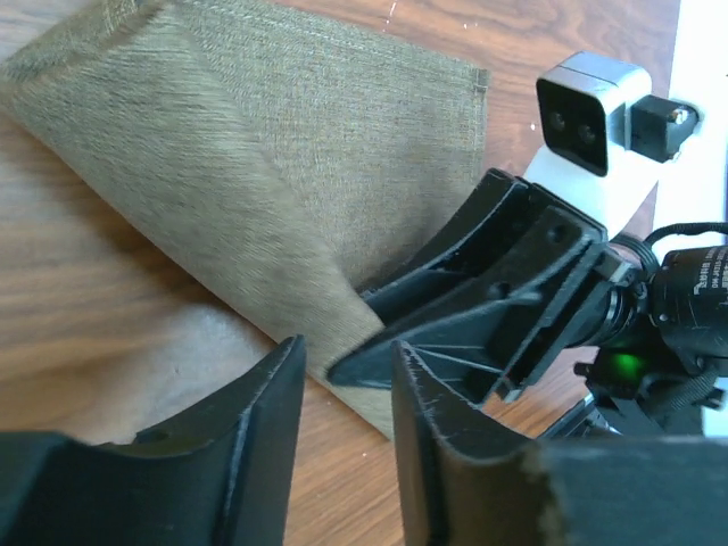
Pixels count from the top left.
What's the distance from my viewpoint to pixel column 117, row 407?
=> approximately 15.8 centimeters
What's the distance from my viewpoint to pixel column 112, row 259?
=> approximately 15.0 centimeters
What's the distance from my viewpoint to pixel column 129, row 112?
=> approximately 12.3 centimeters
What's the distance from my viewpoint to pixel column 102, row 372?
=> approximately 15.3 centimeters
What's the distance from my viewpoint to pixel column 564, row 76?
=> approximately 18.6 centimeters
